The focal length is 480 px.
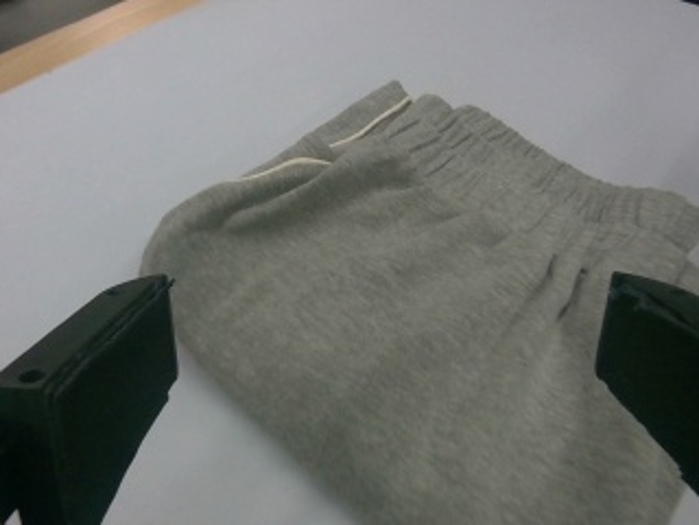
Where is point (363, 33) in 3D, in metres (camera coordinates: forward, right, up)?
(0.369, 0.011, 0.178)

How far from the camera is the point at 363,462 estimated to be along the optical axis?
0.592ft

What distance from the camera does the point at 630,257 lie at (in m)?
0.234

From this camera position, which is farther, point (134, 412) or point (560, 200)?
point (560, 200)

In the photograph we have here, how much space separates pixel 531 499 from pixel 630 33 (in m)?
0.353

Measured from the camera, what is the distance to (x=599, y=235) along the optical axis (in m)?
0.246

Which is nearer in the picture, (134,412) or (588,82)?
(134,412)

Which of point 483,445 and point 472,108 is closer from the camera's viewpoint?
point 483,445

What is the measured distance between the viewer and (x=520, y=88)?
32.6 centimetres

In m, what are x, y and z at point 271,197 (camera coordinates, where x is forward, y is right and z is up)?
(0.239, -0.039, 0.032)

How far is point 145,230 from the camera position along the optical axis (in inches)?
10.10

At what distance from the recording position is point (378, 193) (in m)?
0.255

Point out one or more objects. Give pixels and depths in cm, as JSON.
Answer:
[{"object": "grey fabric", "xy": [405, 318], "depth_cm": 21.4}]

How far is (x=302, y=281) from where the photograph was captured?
225mm

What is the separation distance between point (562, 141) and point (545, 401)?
0.565ft

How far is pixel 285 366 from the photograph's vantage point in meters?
0.199

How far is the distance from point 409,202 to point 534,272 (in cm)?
7.2

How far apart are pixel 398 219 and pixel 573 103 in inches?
6.38
